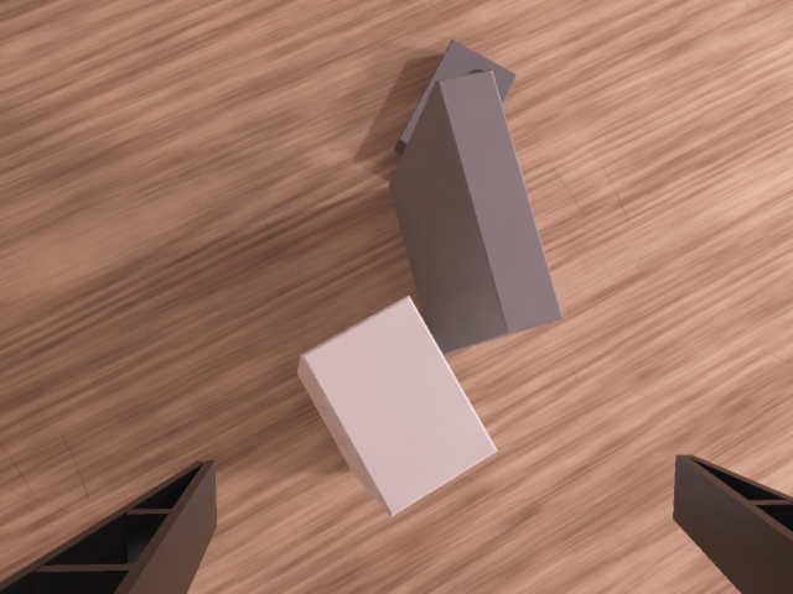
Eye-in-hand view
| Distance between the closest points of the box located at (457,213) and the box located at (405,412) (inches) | 1.0 inches |
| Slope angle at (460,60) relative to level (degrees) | 0° |
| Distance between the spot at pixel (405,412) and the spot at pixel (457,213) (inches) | 3.1 inches |
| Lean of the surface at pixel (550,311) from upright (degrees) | 90° |
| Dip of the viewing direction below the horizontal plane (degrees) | 79° |
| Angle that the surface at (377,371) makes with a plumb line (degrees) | 90° |
